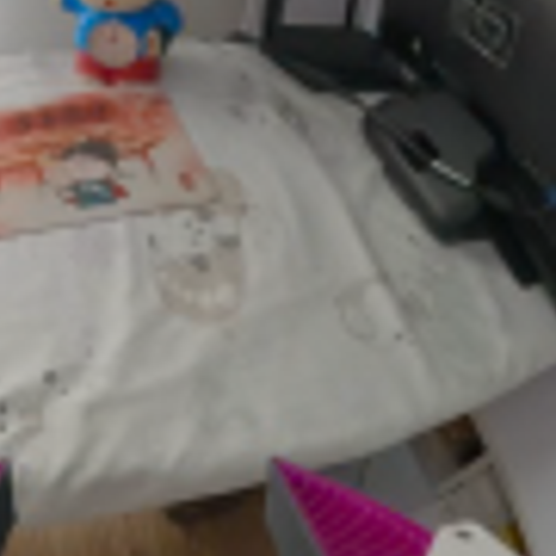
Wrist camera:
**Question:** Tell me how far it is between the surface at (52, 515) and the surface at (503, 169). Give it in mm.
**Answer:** roughly 560mm

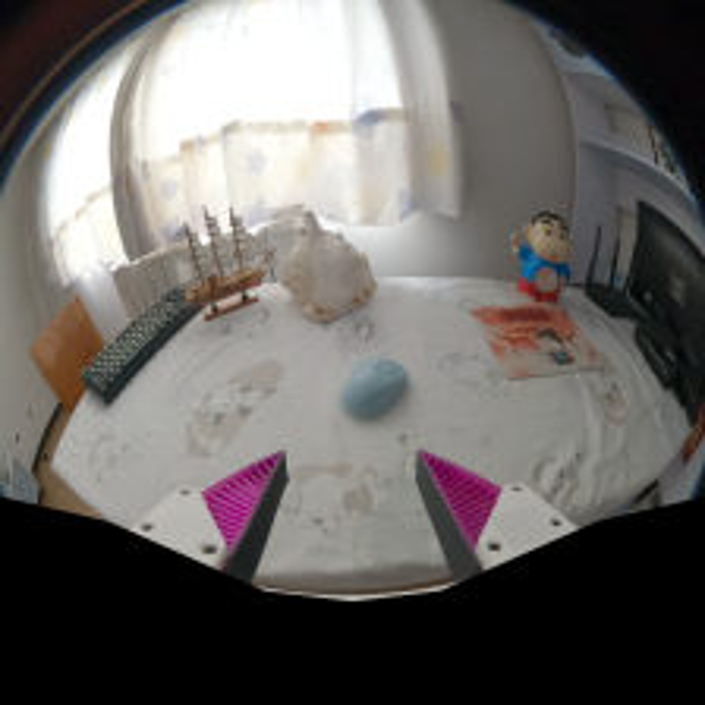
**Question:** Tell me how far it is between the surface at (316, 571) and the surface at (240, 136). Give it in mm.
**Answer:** roughly 892mm

